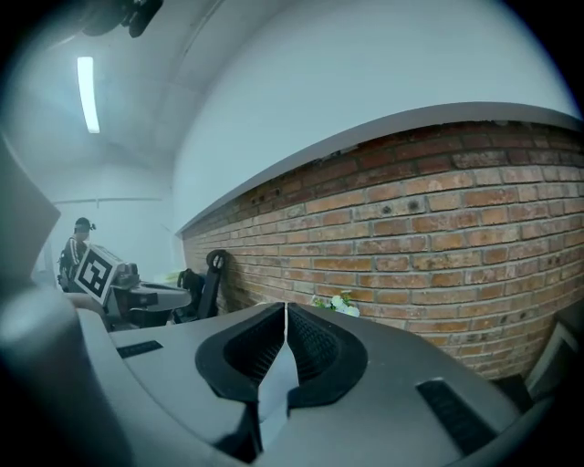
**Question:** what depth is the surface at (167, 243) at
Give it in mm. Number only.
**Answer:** 2062

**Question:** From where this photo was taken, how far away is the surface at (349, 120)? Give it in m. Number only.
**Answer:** 0.299

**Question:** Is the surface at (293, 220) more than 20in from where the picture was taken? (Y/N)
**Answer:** Y

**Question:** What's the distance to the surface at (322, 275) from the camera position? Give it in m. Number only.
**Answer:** 0.548

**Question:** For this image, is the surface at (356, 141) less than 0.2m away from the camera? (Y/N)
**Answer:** N

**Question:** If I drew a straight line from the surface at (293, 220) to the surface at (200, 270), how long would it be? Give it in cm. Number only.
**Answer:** 163.4

